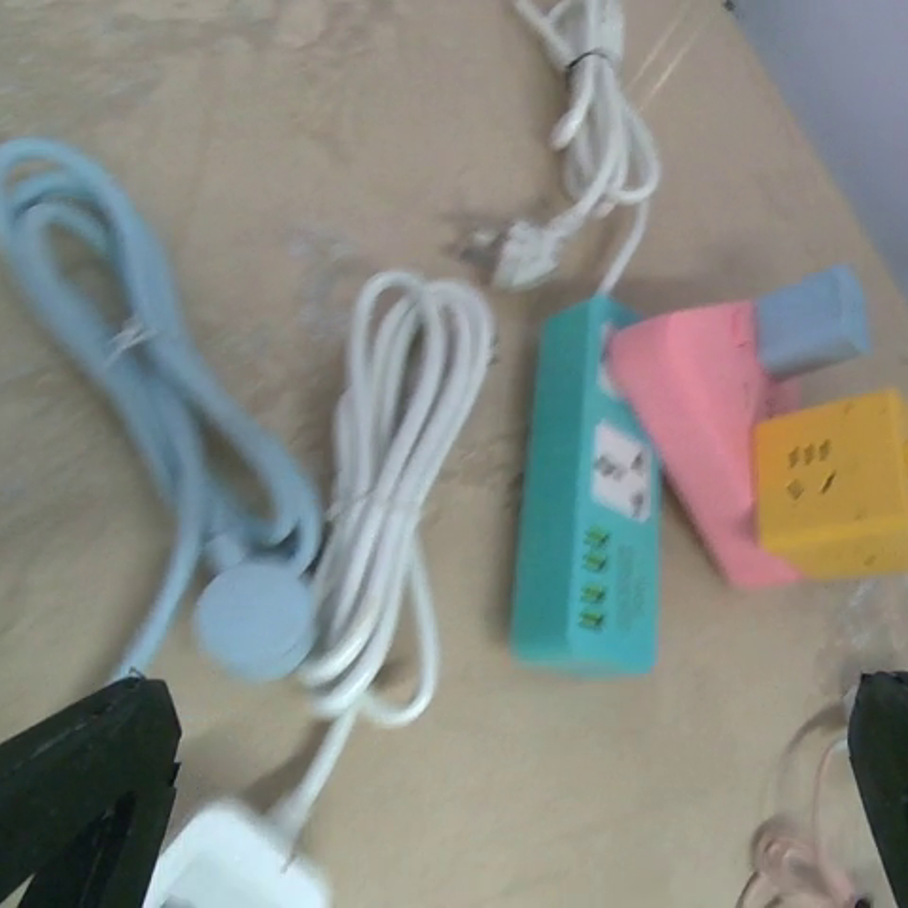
In a horizontally mirrored copy of this shot, the yellow block at (850, 473) sits on which side of the blue charger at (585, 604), left or right? Answer in JSON.
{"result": "left"}
If you're looking at the blue charger in the image and want to look at the yellow block at (850, 473) next, which way do you shift your gaze, left or right? Answer in JSON.
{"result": "right"}
